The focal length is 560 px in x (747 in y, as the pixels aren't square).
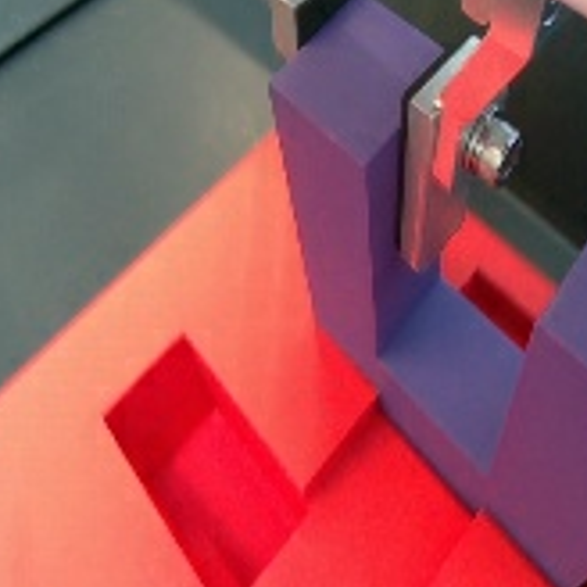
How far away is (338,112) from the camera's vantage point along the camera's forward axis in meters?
0.122

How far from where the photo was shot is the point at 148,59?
0.352 m

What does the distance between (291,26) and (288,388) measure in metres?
0.088

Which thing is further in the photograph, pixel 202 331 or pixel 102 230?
pixel 102 230

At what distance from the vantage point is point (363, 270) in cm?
14.3

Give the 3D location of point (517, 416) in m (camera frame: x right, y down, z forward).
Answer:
(0.049, 0.020, 0.119)

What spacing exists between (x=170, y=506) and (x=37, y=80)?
23.8 cm

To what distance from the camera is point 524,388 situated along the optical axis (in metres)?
0.110

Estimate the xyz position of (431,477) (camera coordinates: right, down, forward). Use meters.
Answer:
(0.044, 0.044, 0.173)

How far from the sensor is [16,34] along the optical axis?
0.370 m

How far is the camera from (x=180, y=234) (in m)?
0.219

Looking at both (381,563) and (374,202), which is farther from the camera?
(381,563)

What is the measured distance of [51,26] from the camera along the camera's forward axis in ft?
1.243

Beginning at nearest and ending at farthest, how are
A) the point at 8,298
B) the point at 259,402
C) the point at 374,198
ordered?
the point at 374,198
the point at 259,402
the point at 8,298

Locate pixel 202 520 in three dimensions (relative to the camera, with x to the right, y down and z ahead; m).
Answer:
(-0.034, 0.065, 0.215)

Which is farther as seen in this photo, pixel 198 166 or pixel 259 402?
pixel 198 166

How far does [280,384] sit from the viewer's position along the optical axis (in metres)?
0.185

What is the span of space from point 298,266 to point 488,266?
2.67 inches

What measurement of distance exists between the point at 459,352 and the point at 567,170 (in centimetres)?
11.8

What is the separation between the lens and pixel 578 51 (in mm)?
225

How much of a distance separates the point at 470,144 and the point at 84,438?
0.141 metres

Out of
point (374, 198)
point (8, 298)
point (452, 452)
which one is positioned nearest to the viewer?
point (374, 198)

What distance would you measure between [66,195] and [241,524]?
0.583 ft
